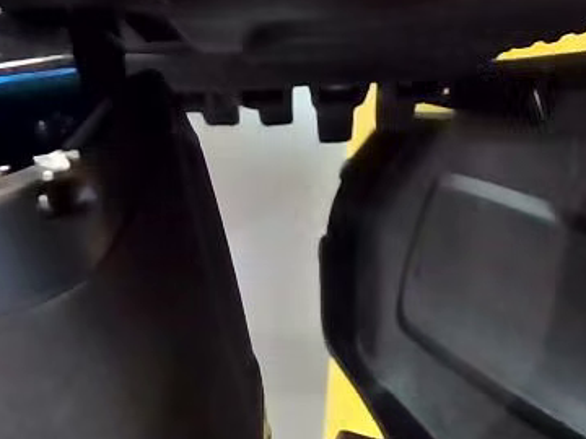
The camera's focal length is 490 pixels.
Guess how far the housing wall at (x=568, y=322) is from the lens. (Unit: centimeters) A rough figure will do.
7 centimeters.

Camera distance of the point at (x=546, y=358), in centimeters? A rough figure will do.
8 centimeters.

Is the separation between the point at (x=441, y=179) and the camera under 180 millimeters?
Yes.

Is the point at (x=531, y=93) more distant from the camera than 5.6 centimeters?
Yes.

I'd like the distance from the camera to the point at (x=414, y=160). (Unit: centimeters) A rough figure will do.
9 centimeters.

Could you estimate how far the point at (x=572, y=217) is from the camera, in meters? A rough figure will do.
0.07 meters.

